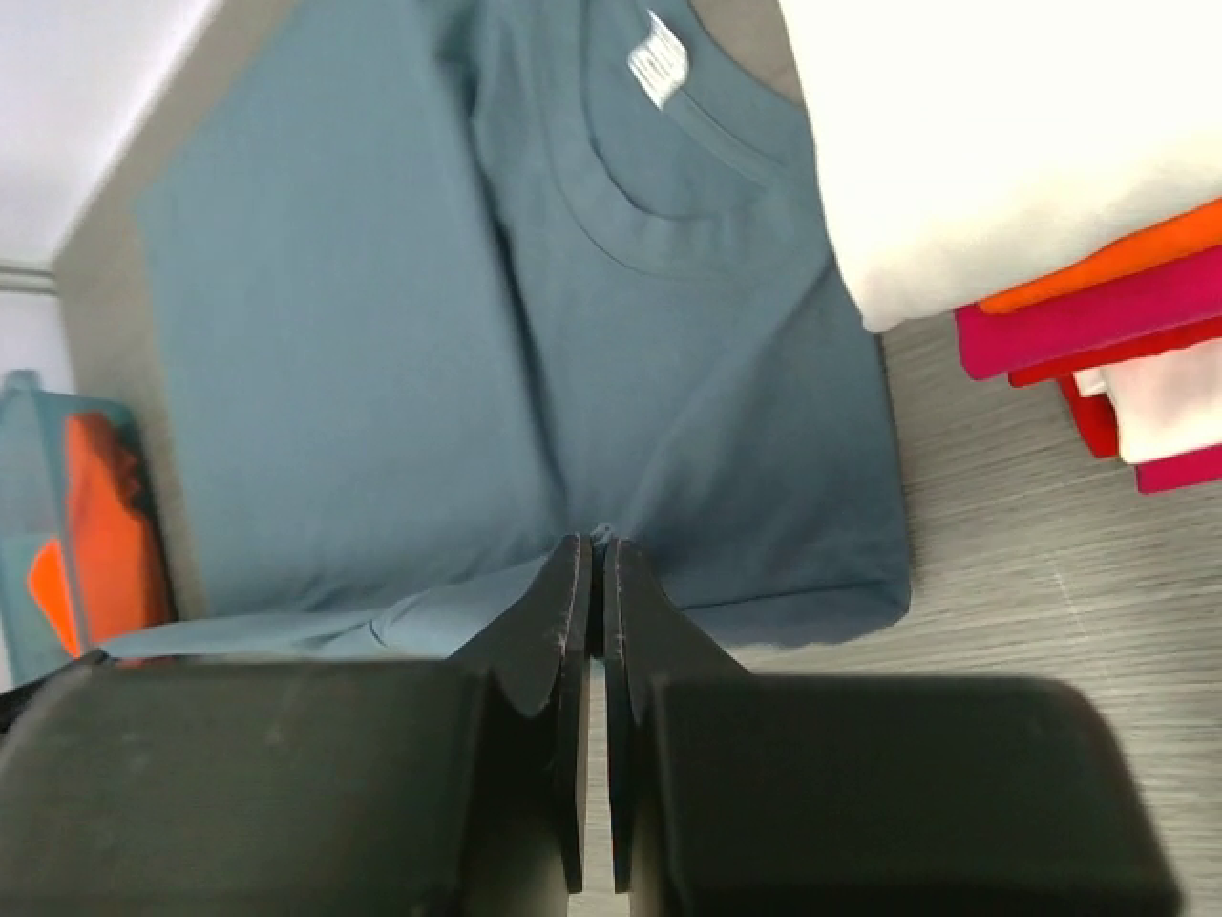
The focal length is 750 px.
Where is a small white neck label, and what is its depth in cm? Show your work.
Location: (659, 65)
Edges: (636, 77), (679, 39)
Size in the image = sqrt((679 - 636)^2 + (77 - 39)^2) = 57 px
Physical size: about 2.4 cm
Distance from the camera = focal length * physical size / size in the image = 750 * 2.4 / 57 = 31.6 cm
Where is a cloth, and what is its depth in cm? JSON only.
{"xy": [990, 151], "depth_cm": 13.4}
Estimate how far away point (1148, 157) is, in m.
0.119
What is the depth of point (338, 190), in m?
0.466
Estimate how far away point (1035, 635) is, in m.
0.247
